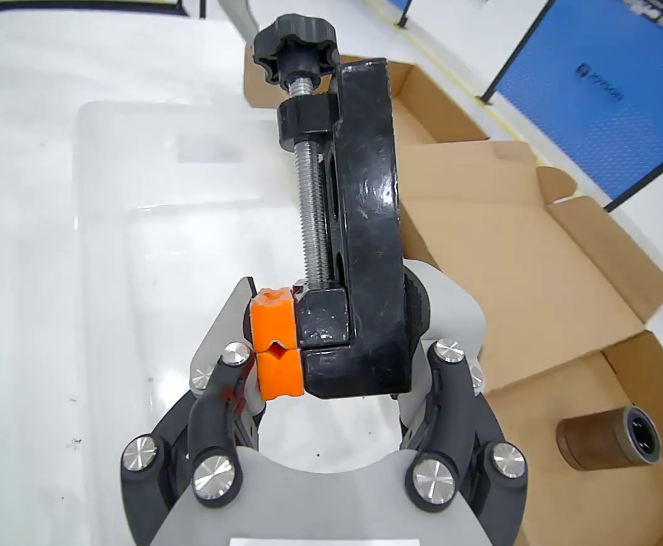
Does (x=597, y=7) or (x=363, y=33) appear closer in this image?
(x=597, y=7)

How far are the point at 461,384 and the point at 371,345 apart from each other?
1.19 inches

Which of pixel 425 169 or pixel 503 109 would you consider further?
pixel 503 109

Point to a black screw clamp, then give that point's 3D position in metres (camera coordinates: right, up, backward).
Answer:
(359,204), at (0.008, 0.021, -0.097)

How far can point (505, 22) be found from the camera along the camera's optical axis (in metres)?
2.130

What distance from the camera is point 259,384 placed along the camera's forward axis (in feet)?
0.311

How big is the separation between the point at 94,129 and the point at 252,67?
0.269 m

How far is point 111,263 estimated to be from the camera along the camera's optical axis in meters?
0.253

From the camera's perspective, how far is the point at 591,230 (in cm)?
37.0

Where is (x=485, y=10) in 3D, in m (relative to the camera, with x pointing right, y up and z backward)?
(1.209, 2.087, -2.235)

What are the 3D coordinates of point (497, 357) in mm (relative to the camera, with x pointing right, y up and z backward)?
(132, -69, -235)

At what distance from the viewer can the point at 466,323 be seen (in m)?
0.096

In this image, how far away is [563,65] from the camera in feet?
6.059

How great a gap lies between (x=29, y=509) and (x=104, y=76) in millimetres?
463

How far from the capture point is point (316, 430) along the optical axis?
0.228 meters

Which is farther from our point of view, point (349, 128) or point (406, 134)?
point (406, 134)

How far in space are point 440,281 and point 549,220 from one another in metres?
0.380

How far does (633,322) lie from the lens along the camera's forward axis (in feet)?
1.040
